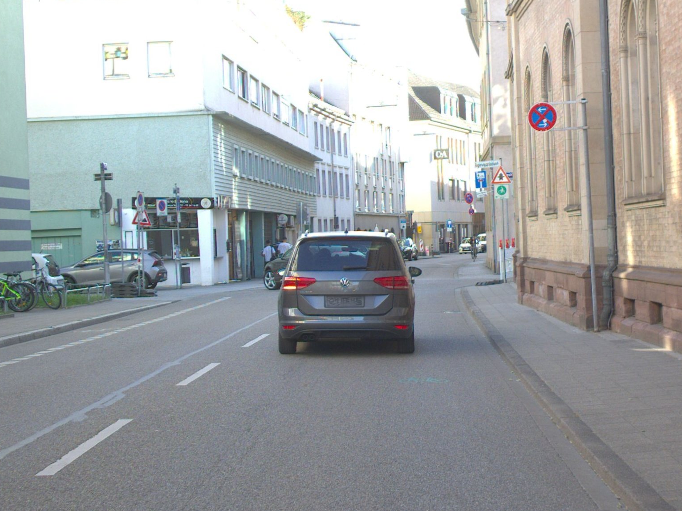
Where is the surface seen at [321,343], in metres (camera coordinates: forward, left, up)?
(19.49, 0.26, -1.11)

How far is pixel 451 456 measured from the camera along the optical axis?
10.5 metres

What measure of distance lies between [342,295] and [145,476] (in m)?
9.27

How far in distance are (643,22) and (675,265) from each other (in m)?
3.84

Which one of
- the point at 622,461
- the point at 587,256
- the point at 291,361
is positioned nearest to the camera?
the point at 622,461

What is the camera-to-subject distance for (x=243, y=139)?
60.3 m

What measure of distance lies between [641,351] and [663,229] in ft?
6.22

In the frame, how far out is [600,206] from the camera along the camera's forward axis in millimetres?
21463

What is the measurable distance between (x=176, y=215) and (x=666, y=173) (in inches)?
1552

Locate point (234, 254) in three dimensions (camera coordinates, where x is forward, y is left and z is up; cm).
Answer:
(5972, 415, 6)

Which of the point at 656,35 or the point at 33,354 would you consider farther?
the point at 33,354

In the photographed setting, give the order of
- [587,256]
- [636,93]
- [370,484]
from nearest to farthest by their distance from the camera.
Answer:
[370,484] → [636,93] → [587,256]

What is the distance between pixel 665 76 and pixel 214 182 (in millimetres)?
38303

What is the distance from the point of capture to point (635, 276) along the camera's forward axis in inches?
805

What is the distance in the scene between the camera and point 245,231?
62.7 metres

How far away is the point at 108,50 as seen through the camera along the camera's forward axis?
56465 mm

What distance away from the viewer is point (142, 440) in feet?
37.4

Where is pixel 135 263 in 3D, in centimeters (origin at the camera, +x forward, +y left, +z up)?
(5271, 709, -28)

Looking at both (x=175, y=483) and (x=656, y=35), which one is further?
(x=656, y=35)

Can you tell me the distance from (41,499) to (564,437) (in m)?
4.23

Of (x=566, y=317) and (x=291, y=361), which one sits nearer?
(x=291, y=361)

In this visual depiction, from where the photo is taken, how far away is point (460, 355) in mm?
19586

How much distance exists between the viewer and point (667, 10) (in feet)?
61.7
